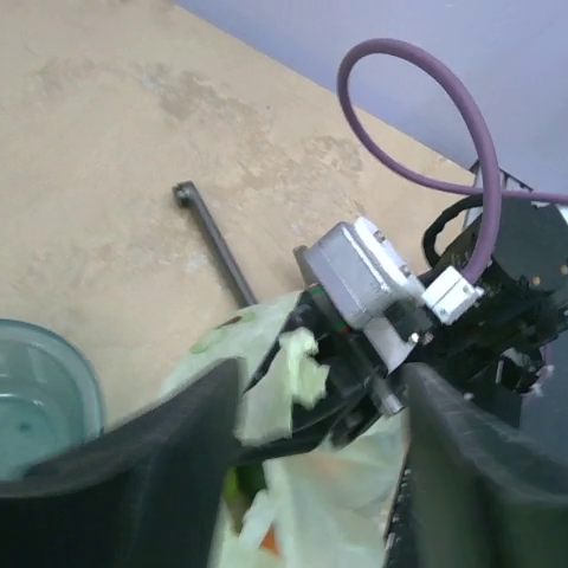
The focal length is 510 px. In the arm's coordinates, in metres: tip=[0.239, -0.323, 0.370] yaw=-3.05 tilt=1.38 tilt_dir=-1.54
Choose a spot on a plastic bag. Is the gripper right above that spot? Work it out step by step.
Plastic bag: pixel (346, 494)
Where the gripper would land: (205, 509)
Gap right in the picture ≈ 0.099 m
Gap up in the picture ≈ 0.007 m
Picture right, in the arm's axes = (cos(yaw), sin(yaw)) = (cos(-3.05), sin(-3.05)) = (-0.996, -0.091)
Picture up, in the arm's axes = (-sin(yaw), cos(yaw)) = (0.091, -0.996)
Move = gap right × picture right + gap up × picture up = 0.099 × (-0.996, -0.091) + 0.007 × (0.091, -0.996) = (-0.098, -0.016) m
Target = tip + move = (0.239, -0.323) + (-0.098, -0.016) = (0.141, -0.339) m
Length of the move = √((-0.098)² + (-0.016)²) = 0.099 m
Lined up (within 0.02 m)? 0.099 ≥ 0.02, so no
